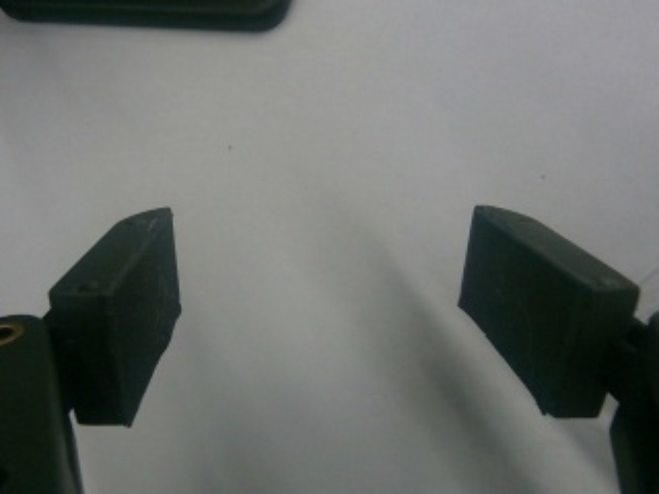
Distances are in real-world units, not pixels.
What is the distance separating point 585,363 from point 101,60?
0.741ft

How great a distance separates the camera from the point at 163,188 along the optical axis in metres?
0.173

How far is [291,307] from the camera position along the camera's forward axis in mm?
148

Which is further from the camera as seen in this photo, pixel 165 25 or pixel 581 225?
pixel 165 25

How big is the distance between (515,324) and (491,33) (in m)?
0.130

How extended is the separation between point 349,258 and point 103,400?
95mm

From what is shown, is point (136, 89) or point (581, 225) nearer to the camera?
point (581, 225)

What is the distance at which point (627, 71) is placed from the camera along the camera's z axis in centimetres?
16.0

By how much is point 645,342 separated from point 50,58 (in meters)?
0.258

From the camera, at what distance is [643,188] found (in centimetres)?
14.5

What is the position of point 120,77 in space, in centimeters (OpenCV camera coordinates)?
(-9.7, -7.9, 19.9)

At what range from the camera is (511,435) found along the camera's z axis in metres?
0.126

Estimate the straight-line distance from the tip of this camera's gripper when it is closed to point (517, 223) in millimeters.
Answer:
45

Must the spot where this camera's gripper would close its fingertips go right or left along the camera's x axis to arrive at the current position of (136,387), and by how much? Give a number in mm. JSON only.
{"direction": "left", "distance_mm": 32}

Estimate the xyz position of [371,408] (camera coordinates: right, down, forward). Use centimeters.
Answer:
(1.2, 4.8, 13.3)

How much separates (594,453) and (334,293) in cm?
8.1

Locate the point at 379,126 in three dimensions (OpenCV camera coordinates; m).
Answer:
(0.018, -0.044, 0.167)

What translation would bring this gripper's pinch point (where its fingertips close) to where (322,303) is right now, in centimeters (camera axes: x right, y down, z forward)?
(-0.1, 1.2, 3.4)

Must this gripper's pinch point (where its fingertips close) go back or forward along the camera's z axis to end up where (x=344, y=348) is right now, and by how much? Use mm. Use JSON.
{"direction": "forward", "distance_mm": 28}

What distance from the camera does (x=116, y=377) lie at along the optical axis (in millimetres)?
67

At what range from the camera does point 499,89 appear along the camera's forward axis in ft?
0.542

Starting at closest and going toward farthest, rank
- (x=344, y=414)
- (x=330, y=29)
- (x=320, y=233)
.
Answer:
(x=344, y=414), (x=320, y=233), (x=330, y=29)

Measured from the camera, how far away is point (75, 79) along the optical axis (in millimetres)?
203

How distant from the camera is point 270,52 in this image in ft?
0.621

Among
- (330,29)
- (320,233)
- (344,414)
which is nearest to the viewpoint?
(344,414)

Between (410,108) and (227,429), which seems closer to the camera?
(227,429)

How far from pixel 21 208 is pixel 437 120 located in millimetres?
174
